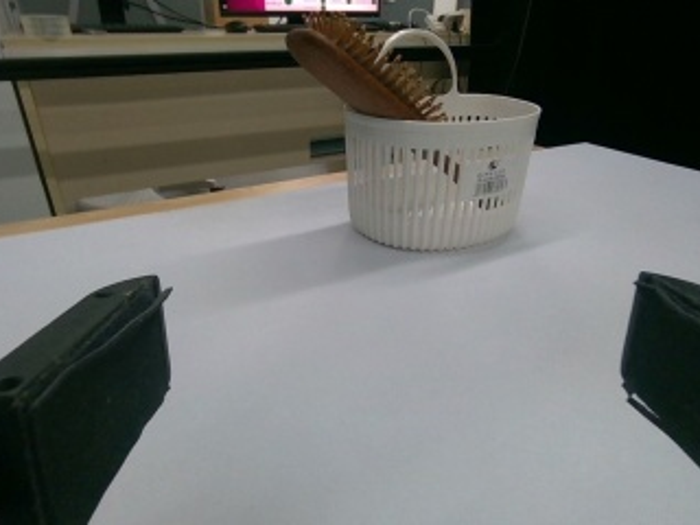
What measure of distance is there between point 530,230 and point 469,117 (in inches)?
4.90

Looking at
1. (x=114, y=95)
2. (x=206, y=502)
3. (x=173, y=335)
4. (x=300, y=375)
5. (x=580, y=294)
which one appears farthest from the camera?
(x=114, y=95)

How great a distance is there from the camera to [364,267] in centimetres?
35.1

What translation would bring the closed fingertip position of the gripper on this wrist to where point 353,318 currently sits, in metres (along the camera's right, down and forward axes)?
(-0.006, 0.027, 0.178)

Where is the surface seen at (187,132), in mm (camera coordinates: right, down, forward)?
(-492, -393, 1422)

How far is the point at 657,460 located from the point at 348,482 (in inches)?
5.07

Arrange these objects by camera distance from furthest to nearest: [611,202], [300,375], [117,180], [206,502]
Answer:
1. [117,180]
2. [611,202]
3. [300,375]
4. [206,502]

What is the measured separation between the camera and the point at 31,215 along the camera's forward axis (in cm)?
128.1

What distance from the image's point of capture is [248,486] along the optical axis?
18.5 cm

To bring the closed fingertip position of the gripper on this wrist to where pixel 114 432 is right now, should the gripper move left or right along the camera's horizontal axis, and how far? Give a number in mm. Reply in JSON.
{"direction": "left", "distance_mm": 44}

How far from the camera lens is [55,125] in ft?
4.095

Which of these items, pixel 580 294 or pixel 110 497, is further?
pixel 580 294

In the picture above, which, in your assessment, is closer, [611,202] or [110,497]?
[110,497]

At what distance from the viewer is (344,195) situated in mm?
495

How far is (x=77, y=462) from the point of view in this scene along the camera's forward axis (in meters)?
0.062

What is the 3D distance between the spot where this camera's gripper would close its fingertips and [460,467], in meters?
0.117

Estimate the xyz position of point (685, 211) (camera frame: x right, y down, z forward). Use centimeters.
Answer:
(32.6, -5.0, 46.1)

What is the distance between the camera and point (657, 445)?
20.5 centimetres

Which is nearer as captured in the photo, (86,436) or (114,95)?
(86,436)

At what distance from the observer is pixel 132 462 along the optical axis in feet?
0.636

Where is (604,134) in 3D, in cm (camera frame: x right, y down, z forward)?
(80.4, -40.5, 150.1)

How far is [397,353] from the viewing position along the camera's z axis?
261 mm

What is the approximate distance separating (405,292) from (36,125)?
130.0 cm

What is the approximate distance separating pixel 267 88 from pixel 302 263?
1.260 m

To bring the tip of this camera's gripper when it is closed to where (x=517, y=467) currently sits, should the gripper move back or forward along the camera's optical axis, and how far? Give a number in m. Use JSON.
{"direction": "forward", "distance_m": 0.081}

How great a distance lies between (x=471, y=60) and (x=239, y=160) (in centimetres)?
79.1
